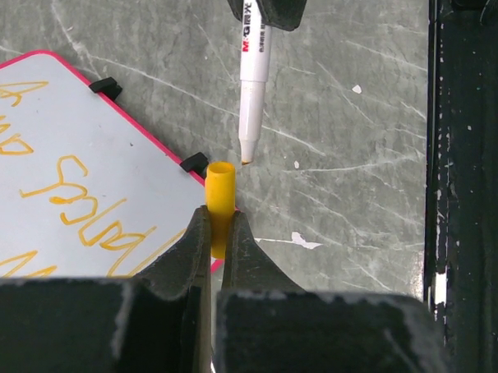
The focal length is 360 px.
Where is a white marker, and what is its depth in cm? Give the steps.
Pixel: (255, 31)
Edges: (251, 161), (257, 4)
Apparent size = √((257 − 251)² + (161 − 4)²) = 157 px
Real size ≈ 5.2 cm
Distance = focal length × real size ÷ apparent size = 360 × 5.2 ÷ 157 = 11.9 cm
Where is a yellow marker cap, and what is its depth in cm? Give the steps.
Pixel: (220, 171)
Edges: (208, 210), (234, 210)
Apparent size = 234 − 208 = 26 px
Real size ≈ 1.0 cm
Distance = focal length × real size ÷ apparent size = 360 × 1.0 ÷ 26 = 13.8 cm
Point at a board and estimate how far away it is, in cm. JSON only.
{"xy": [42, 190], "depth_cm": 34.4}
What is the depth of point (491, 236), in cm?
34.4
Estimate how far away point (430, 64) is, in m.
0.378
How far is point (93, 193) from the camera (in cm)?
35.2
